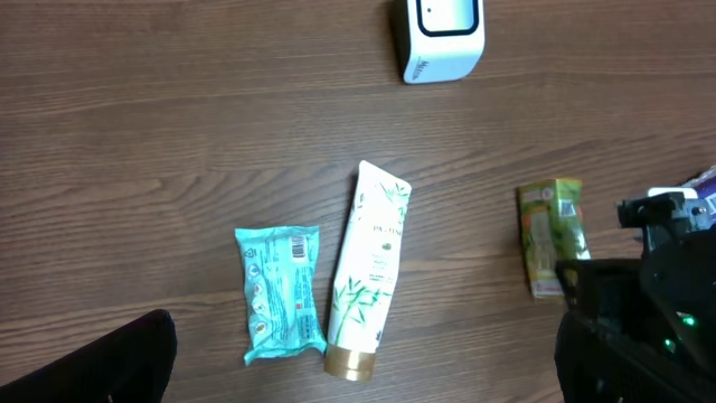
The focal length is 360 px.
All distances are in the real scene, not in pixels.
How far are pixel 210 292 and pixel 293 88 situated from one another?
0.241m

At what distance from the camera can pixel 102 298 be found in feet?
1.140

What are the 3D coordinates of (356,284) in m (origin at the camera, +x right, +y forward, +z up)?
(-0.004, 0.357, -0.081)

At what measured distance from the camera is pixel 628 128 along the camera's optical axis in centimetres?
49.4

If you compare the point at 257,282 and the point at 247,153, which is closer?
the point at 257,282

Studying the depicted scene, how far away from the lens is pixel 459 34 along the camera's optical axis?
39.5 centimetres

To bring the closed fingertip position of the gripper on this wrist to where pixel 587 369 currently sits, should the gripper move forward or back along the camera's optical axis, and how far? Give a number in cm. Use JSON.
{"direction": "back", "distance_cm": 2.0}

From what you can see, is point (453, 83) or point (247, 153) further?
point (453, 83)

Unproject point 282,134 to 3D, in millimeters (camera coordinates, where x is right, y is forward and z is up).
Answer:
(-87, 409, 76)

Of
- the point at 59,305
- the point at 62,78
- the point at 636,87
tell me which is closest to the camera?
the point at 59,305

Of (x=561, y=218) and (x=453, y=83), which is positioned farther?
(x=453, y=83)

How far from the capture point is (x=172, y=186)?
1.240 feet

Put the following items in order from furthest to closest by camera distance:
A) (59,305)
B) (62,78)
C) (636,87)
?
1. (636,87)
2. (62,78)
3. (59,305)

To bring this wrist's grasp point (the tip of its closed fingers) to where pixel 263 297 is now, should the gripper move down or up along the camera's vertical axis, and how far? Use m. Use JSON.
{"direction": "down", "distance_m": 0.058}

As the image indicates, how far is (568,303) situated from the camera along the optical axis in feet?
1.157

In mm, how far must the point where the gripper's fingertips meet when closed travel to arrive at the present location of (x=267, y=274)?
280

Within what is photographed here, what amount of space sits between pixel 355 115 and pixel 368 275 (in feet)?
0.615

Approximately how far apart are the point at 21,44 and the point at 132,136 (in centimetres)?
15.0

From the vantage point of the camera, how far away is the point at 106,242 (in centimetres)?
35.7

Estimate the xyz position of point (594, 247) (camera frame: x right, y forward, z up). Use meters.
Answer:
(0.293, 0.451, -0.057)

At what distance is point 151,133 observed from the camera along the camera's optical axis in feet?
1.259

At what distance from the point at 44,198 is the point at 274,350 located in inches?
10.74

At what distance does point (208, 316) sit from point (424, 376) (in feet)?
0.764

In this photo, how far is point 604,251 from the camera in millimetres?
453

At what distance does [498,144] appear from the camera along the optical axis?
45.4 cm

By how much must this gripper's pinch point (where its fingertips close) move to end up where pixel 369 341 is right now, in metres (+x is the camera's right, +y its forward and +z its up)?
(0.010, 0.249, -0.098)

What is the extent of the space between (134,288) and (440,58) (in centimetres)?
39.8
